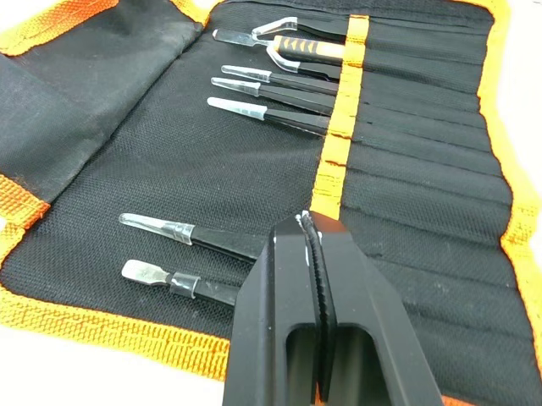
Depth reading at the tool roll at 119,161? Report lengths in cm. Just the number.
12
I want to know how far the spot at pixel 447,72 is from the camera. Report lengths in cm. Just the number.
16
Guess how far the spot at pixel 423,13 is from the lens. Report lengths in cm. Just the number.
18
How far does the spot at pixel 13,236 sit from the tool roll at 119,161? Report lengths in cm. Just the number.
4
